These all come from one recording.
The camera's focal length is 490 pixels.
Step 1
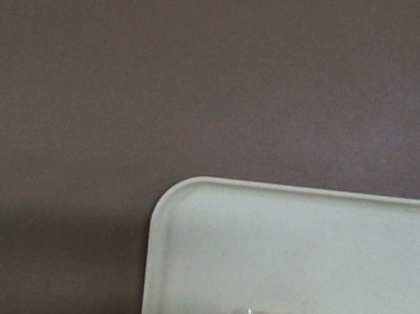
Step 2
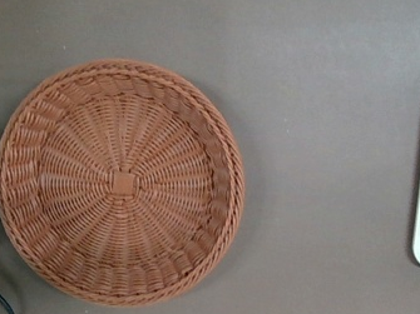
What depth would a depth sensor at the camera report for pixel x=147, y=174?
The camera is 604 mm from pixel x=147, y=174.

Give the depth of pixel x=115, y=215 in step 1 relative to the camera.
The camera is 317 mm from pixel x=115, y=215 in step 1.

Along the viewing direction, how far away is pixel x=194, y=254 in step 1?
311 mm, roughly.

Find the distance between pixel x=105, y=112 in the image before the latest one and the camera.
The depth is 321 mm.

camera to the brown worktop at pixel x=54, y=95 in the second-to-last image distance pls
About 324 mm from the camera.

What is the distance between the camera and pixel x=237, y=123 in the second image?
Pixel x=237, y=123 in the second image sits about 619 mm away.

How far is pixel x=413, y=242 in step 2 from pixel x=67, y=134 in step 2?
Roughly 466 mm in a straight line.

